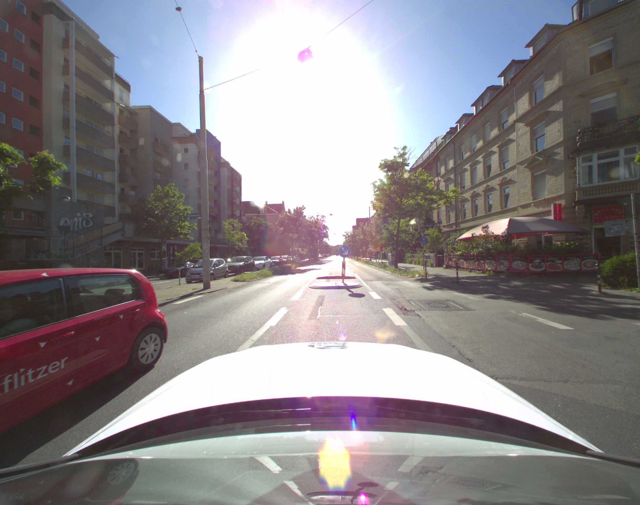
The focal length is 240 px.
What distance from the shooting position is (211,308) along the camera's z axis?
23.6 feet

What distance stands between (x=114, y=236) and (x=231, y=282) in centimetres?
1201

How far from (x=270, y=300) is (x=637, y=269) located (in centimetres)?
1295

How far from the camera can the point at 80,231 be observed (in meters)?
17.9

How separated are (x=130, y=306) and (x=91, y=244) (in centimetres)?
2004

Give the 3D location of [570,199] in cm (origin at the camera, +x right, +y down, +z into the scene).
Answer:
(1626, -340, 1587)

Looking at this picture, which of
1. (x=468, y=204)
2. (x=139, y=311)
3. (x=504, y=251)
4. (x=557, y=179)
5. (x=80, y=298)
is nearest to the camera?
(x=80, y=298)

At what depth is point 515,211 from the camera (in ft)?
67.6

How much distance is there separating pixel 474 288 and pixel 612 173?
46.2 feet

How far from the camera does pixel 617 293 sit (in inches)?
325

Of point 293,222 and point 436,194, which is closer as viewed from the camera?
point 436,194

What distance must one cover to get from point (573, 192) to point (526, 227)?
14.8ft

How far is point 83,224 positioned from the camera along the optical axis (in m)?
18.1

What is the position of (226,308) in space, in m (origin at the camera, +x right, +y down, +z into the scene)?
(-2.97, 1.72, 7.27)

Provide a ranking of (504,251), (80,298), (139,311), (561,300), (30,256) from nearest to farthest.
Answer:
1. (80,298)
2. (139,311)
3. (561,300)
4. (504,251)
5. (30,256)

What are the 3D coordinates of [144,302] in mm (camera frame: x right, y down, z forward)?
(-2517, 710, 3339)

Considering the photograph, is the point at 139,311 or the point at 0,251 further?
the point at 0,251

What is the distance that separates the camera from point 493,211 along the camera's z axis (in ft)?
77.1

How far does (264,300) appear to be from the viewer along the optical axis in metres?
8.23

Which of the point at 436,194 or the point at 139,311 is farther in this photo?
the point at 436,194

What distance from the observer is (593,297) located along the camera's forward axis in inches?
306

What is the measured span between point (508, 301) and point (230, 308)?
8.42 meters

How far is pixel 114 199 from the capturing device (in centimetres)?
2902
